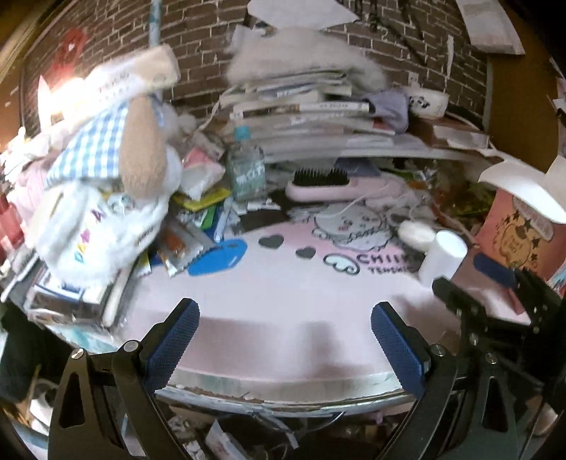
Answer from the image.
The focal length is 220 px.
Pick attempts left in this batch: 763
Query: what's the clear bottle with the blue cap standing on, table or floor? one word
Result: Table
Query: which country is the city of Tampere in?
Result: Tampere is in Finland.
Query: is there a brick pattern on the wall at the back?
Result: Yes, the back wall has a dark brick pattern.
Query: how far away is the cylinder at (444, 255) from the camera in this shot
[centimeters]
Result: 16.5 centimetres
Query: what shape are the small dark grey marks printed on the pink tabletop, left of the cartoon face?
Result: heart-shaped
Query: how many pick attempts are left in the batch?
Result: There are 763 pick attempts left.
